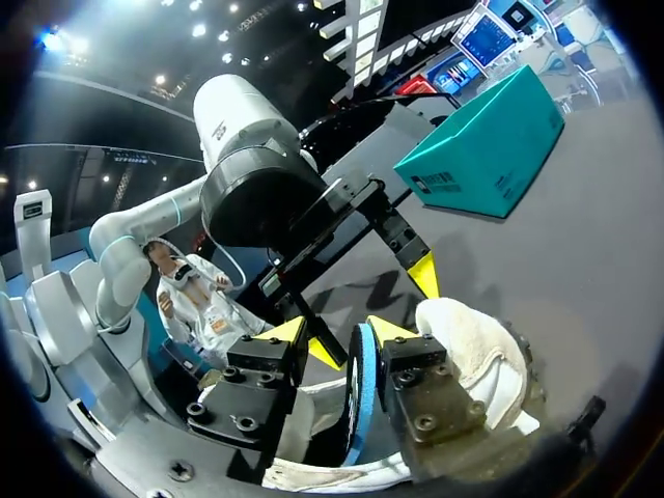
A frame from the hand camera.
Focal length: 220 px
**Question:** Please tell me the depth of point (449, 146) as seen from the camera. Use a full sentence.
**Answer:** Point (449, 146) has a depth from the camera of 25.3 cm.

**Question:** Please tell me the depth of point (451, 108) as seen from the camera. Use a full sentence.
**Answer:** Point (451, 108) has a depth from the camera of 220.1 cm.

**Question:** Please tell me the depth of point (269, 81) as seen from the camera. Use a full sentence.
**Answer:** Point (269, 81) has a depth from the camera of 384.6 cm.

